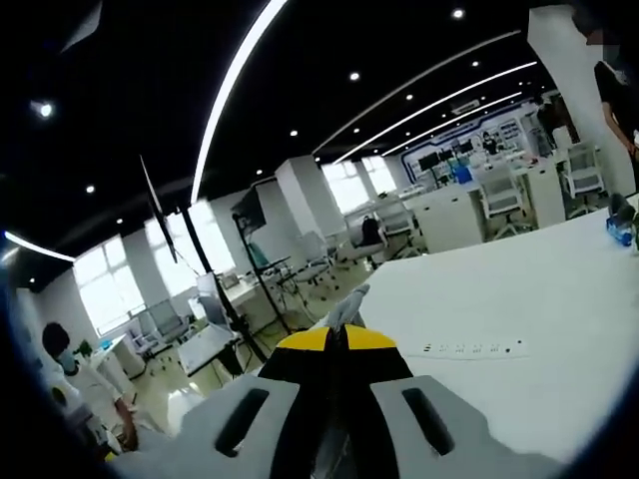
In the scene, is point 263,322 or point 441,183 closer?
point 263,322

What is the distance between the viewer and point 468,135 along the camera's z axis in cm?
459.0

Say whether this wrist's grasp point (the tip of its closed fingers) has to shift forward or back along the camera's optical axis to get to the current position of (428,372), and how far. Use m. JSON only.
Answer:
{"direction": "forward", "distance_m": 0.215}

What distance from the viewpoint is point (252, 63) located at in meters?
1.65

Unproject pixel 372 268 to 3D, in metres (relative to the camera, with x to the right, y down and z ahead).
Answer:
(0.732, 0.588, 3.456)

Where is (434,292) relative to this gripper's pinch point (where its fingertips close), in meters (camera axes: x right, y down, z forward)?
(0.347, 0.145, 0.506)

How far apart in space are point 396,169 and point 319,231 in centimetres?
306.6

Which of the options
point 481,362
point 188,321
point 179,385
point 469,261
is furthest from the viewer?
point 188,321

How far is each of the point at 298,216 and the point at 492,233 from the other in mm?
3864

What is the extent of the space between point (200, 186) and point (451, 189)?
4.73m

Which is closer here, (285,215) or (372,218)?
(372,218)

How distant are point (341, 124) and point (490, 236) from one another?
3.45m

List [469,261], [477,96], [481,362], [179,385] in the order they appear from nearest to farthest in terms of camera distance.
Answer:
[481,362] → [469,261] → [179,385] → [477,96]

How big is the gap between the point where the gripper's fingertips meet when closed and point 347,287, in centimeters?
316.5

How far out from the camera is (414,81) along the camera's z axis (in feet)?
9.12

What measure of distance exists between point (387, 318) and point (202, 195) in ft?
16.27

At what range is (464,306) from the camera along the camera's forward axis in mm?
481

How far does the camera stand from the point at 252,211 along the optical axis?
5.987ft

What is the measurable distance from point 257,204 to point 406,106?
14.484 feet

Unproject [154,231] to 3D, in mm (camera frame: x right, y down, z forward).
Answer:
(-3816, -60, 3449)

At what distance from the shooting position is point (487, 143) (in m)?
4.02

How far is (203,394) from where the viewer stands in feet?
5.07

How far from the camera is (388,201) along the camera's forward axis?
294.2 centimetres

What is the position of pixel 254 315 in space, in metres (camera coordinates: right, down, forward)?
(-1.080, 1.183, 2.751)

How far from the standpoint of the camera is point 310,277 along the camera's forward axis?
120.41 inches

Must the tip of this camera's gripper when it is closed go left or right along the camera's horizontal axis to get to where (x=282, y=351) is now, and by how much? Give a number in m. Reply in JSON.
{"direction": "left", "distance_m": 0.033}

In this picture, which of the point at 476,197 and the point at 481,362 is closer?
the point at 481,362
